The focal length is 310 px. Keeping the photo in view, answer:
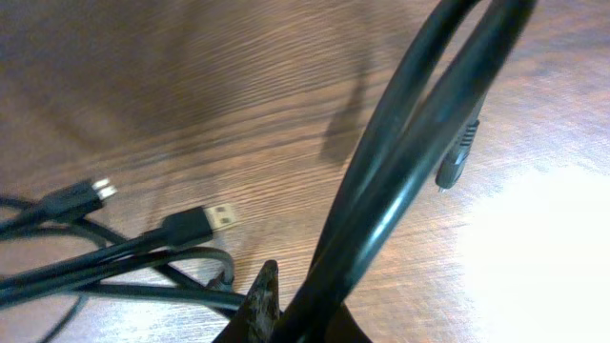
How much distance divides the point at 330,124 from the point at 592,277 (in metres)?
0.172

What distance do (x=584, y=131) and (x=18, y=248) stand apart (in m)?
0.421

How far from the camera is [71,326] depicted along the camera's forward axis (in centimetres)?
27.6

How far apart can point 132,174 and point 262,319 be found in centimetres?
20.4

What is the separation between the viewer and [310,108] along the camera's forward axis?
18.8cm

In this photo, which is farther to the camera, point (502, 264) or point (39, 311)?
point (39, 311)

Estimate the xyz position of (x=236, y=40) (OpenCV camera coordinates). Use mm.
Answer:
(-40, -80, 190)

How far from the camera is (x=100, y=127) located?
22.5cm

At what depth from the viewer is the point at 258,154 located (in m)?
0.202

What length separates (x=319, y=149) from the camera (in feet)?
0.630

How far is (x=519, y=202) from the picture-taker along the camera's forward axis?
17.3 centimetres

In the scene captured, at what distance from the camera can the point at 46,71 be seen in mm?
226

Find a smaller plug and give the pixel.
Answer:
(81, 194)

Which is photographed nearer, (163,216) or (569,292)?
(569,292)

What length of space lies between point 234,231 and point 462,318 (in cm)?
15.9

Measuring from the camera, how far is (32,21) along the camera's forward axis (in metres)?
0.219

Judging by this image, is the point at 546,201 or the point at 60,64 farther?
the point at 60,64

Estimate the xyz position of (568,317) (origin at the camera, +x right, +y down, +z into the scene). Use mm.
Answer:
(156, 87, 180)
